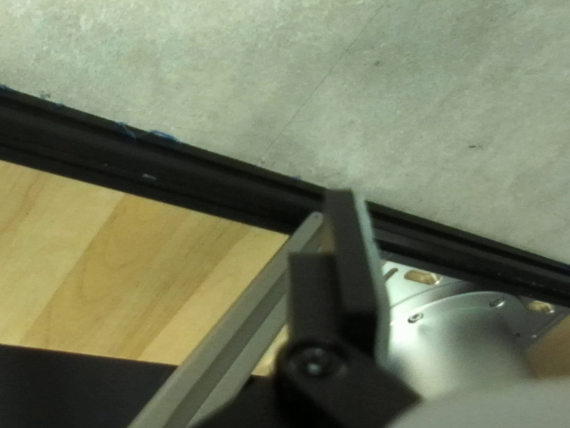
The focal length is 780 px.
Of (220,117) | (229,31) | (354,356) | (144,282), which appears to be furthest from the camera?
(144,282)

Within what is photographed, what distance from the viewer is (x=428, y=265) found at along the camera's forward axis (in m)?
0.42

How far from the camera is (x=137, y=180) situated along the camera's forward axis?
12.08 inches

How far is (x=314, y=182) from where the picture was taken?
0.37 m

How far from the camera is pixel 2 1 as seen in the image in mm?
256

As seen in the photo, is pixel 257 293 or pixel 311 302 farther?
pixel 257 293

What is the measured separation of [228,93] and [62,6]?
0.08m

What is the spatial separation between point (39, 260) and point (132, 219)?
0.05 meters

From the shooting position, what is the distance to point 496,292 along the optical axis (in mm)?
486

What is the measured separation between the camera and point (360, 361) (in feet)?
0.35

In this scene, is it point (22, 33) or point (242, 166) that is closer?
point (22, 33)

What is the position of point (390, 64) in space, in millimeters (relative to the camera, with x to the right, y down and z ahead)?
(44, -63, 331)

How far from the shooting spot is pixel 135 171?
304 millimetres

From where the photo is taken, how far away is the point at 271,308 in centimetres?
29.9

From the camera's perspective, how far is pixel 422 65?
338 mm

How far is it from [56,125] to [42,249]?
94 mm

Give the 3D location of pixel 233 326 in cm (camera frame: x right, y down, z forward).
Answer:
(-1.9, 4.1, 28.7)

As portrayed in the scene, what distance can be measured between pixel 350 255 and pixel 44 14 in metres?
0.18

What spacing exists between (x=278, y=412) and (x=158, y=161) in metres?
0.21

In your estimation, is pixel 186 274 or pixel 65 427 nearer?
pixel 186 274

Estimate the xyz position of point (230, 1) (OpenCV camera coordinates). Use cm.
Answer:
(-2.0, -7.8, 28.4)

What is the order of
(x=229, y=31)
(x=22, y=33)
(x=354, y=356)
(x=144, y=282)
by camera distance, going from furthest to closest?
1. (x=144, y=282)
2. (x=229, y=31)
3. (x=22, y=33)
4. (x=354, y=356)

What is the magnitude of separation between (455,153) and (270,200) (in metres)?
0.10
